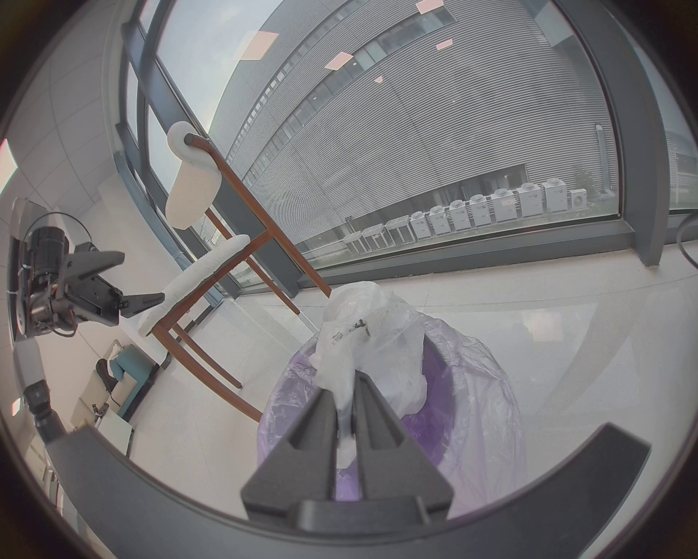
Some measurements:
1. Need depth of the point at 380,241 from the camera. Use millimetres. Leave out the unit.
705
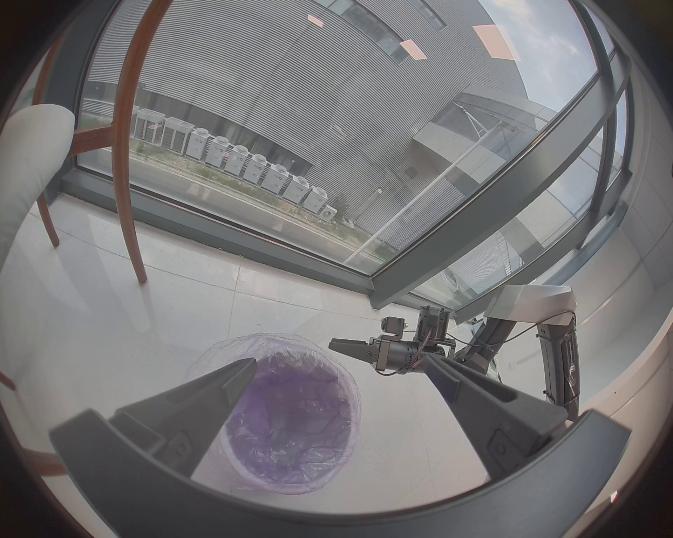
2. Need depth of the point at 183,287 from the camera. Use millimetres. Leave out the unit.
395
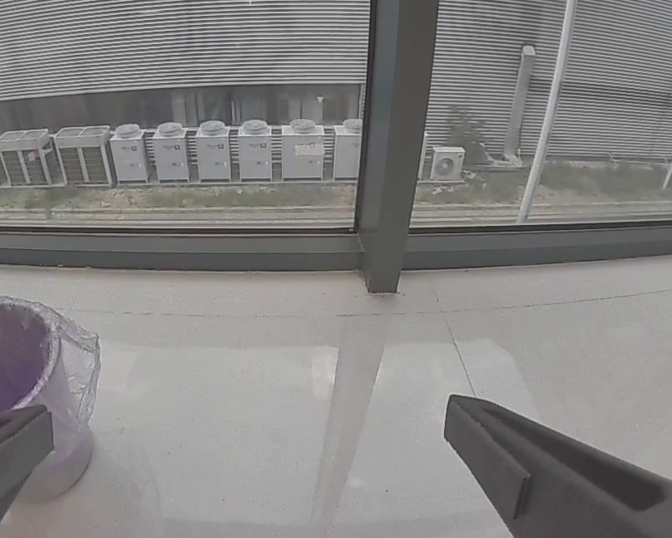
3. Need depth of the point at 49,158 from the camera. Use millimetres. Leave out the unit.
813
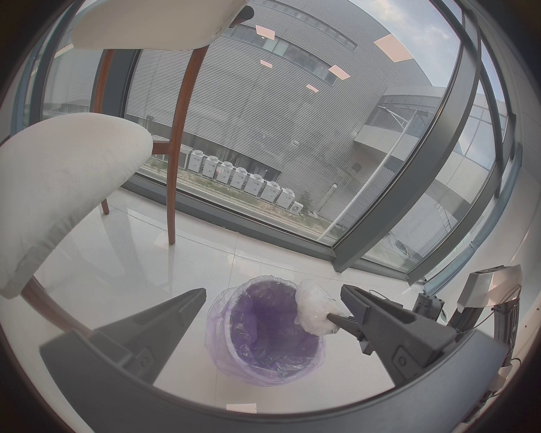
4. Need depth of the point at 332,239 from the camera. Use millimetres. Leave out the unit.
876
